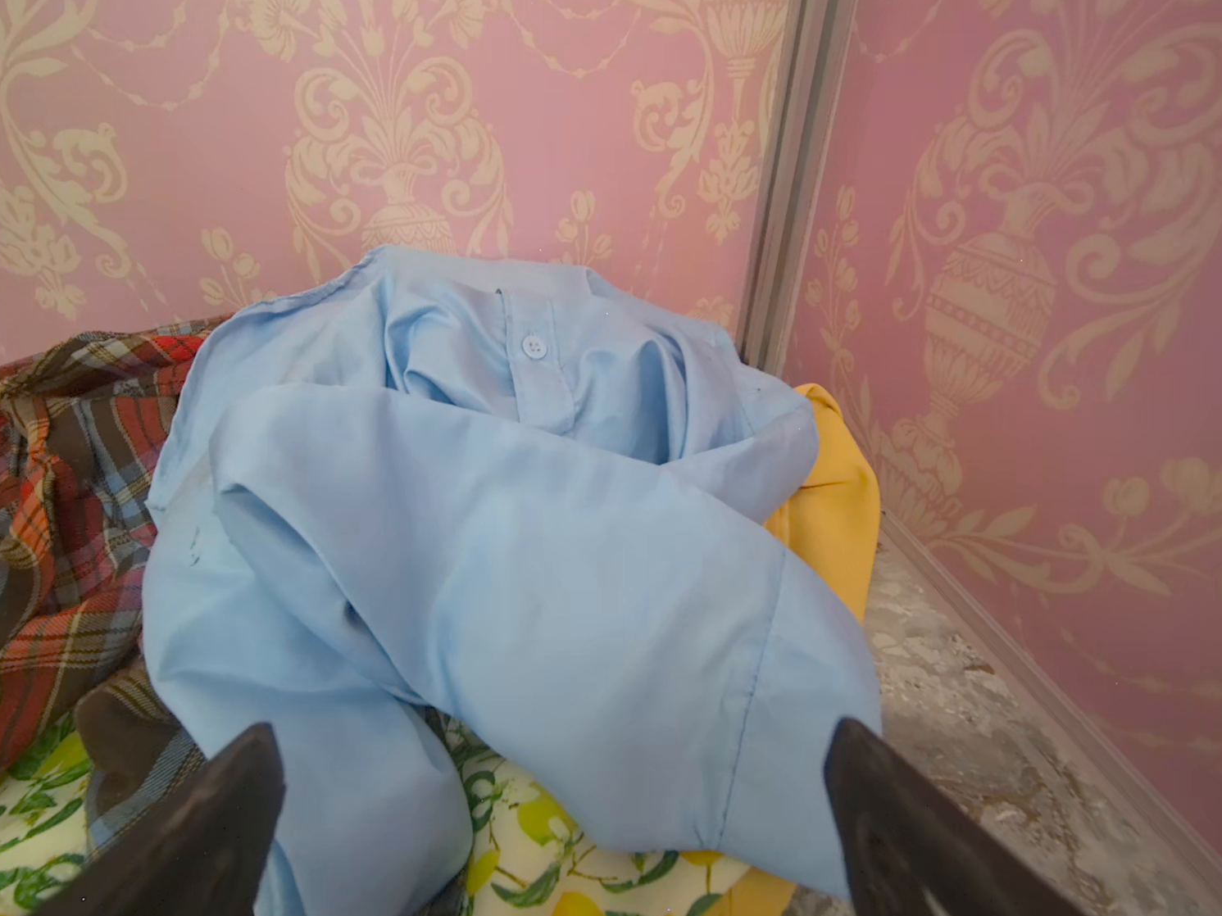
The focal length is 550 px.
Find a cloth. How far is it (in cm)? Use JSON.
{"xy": [475, 472], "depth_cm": 21.5}
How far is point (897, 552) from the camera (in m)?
0.35
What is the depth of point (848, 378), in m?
0.46
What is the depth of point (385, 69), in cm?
39.5
